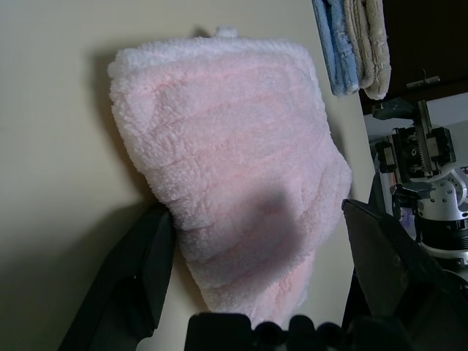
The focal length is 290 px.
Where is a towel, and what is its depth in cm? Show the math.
Location: (340, 60)
Opposite edges: (323, 48), (350, 43)
Apparent size = sqrt((350 - 323)**2 + (48 - 43)**2) = 27 px
Actual size ~ 3.9 cm
Distance from the camera = focal length * actual size / apparent size = 290 * 3.9 / 27 = 41.9 cm
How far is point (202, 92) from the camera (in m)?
0.12
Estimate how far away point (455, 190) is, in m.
0.38
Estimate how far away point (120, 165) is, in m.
0.11
